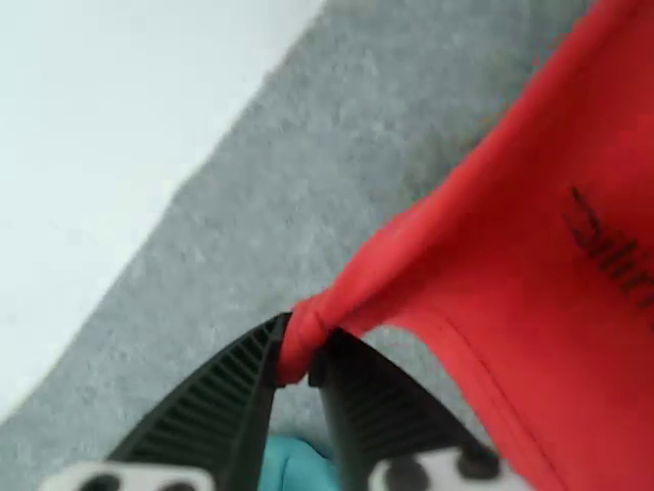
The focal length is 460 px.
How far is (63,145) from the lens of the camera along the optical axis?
0.934 feet

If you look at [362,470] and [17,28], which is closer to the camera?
[362,470]

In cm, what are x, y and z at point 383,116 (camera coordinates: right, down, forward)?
(3.4, -7.5, 26.7)

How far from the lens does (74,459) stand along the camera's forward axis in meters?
0.38

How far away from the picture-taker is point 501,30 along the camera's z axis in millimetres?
237

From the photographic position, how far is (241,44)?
300mm

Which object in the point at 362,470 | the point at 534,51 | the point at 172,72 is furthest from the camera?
the point at 172,72

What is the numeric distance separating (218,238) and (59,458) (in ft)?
0.81

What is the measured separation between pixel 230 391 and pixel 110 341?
32.3 centimetres

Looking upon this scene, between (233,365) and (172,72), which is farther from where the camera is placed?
(172,72)

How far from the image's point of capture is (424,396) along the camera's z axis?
0.317 feet

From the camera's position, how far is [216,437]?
85 millimetres

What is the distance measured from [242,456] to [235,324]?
224mm

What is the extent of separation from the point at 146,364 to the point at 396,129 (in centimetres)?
24.9

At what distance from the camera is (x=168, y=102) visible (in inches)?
11.89

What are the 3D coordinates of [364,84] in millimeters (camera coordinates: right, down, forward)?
(24, -98, 279)

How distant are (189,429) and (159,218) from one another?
0.999 ft

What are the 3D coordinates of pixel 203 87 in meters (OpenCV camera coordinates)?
(-0.081, -0.106, 0.308)

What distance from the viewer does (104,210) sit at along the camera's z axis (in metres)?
0.34

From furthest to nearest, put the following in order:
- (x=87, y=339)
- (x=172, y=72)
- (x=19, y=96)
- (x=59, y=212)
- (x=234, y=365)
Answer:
(x=87, y=339)
(x=59, y=212)
(x=172, y=72)
(x=19, y=96)
(x=234, y=365)

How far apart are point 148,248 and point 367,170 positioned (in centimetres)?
20.0

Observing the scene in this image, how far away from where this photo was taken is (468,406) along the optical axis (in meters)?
0.20

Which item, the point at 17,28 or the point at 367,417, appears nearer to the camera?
the point at 367,417
